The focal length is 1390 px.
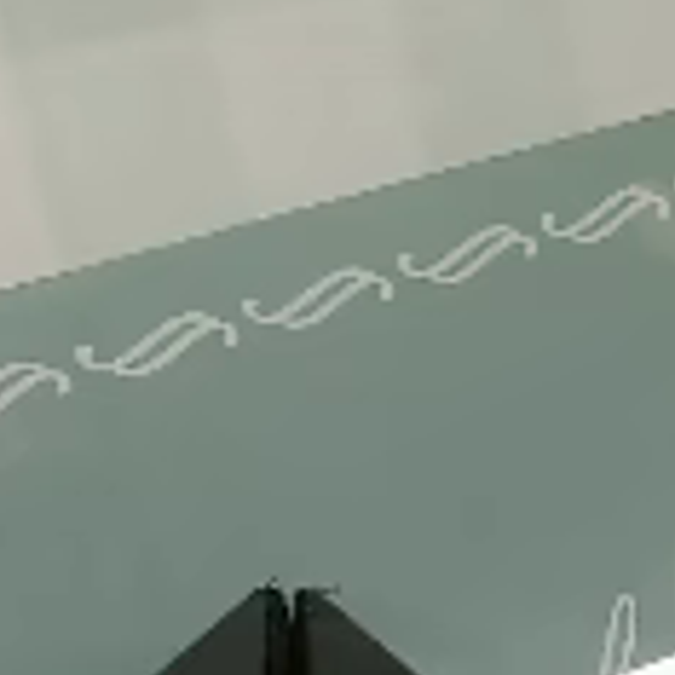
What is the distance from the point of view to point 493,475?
29.9 cm

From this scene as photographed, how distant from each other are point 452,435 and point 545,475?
26 mm

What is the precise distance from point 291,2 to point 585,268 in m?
0.09

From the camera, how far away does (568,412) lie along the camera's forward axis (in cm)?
30.5

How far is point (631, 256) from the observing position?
1.008ft

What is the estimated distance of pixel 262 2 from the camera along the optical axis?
0.26 meters

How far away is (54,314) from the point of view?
10.11 inches

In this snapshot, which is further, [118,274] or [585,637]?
[585,637]

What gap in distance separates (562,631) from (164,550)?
0.320 feet

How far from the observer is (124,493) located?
0.874ft

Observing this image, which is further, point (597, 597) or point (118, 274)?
point (597, 597)

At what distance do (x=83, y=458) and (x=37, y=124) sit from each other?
63 mm

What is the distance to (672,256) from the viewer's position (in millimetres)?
312

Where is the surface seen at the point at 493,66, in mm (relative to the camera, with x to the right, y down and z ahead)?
(32, -55, 286)

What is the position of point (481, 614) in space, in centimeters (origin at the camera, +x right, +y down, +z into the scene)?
(3.2, 6.1, 30.3)

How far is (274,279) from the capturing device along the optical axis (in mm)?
274

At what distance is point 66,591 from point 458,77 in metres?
0.13

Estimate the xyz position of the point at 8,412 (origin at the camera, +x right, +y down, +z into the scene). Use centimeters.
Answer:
(-6.1, 1.4, 25.5)

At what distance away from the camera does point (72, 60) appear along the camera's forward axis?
251 mm

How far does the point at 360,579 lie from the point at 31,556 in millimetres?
70
